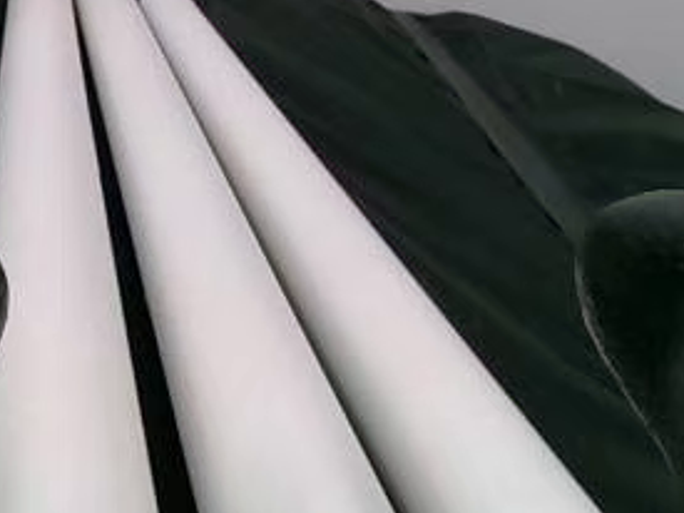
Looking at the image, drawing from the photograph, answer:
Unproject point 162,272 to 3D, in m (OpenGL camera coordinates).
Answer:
(-0.038, -0.003, -0.212)

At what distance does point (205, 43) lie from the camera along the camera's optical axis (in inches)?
12.32

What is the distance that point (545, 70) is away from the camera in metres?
0.516

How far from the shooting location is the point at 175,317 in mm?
199

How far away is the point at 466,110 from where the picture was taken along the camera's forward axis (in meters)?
0.441

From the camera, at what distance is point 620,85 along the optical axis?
51.8 cm

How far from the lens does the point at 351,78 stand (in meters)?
0.432

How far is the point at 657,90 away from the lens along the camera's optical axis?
0.591 meters

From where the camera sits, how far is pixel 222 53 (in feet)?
1.011

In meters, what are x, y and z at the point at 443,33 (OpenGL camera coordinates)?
(0.053, 0.116, -0.526)

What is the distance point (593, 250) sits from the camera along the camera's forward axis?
103 mm
